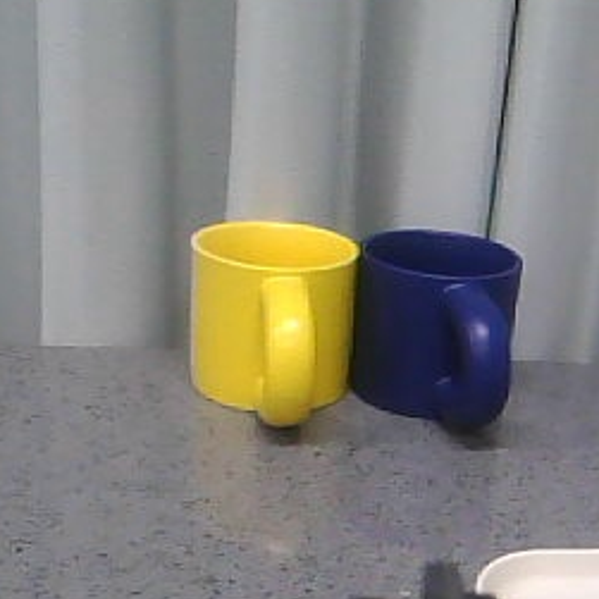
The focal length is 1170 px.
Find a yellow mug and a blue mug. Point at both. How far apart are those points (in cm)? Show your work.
Yellow mug: pixel (273, 282), depth ≈ 57.6 cm
Blue mug: pixel (437, 292), depth ≈ 59.0 cm
Gap in the image plane ≈ 8.1 cm
Depth gap = 59.0 − 57.6 = 1.4 cm
Distance = √(gap in the image plane² + depth gap²) = √(8.1² + 1.4²) = 8.2 cm
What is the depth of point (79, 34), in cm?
60.5
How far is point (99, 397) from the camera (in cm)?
61.1
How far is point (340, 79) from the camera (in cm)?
64.8
